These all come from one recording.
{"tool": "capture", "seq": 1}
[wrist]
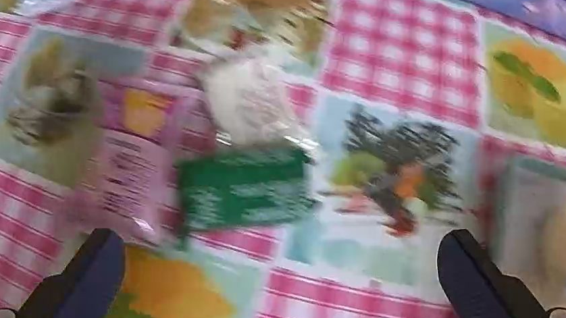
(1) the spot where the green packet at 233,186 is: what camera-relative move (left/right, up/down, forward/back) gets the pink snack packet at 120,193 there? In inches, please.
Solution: right 2.3in, up 0.1in and forward 0.5in
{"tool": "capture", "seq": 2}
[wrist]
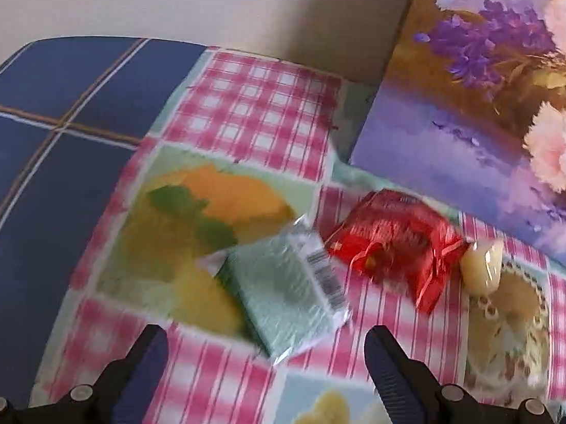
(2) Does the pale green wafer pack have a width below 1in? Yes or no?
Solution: no
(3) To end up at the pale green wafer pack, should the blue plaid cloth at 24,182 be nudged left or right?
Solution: right
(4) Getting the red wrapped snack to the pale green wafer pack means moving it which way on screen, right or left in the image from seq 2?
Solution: left
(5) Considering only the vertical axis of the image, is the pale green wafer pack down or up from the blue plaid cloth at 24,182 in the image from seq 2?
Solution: down
